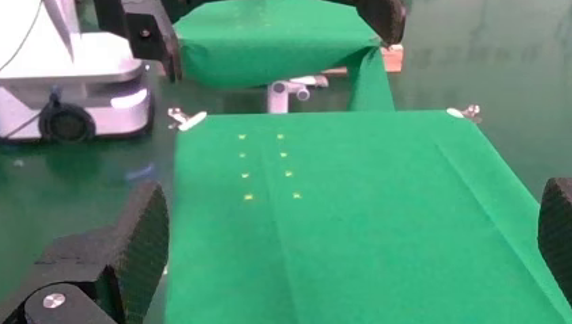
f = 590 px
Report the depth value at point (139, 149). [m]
Around 1.91 m.
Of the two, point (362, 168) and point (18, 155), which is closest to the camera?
Point (362, 168).
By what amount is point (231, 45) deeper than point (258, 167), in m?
Around 0.44 m.
